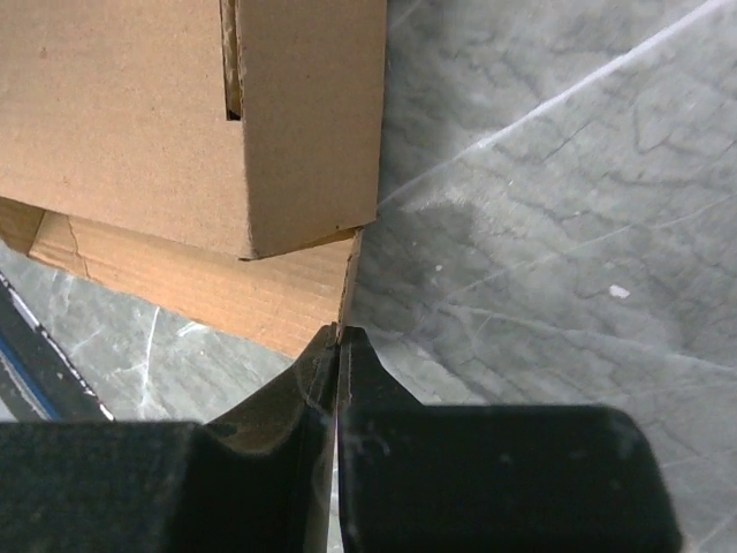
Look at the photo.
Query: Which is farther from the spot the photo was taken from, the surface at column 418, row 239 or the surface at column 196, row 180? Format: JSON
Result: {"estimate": "surface at column 418, row 239"}
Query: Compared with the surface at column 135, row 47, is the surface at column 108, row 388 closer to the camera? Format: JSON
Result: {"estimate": false}
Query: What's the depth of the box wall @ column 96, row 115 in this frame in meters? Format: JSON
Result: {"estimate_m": 0.127}
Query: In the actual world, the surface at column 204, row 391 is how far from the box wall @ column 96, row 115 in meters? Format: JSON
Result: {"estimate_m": 0.143}
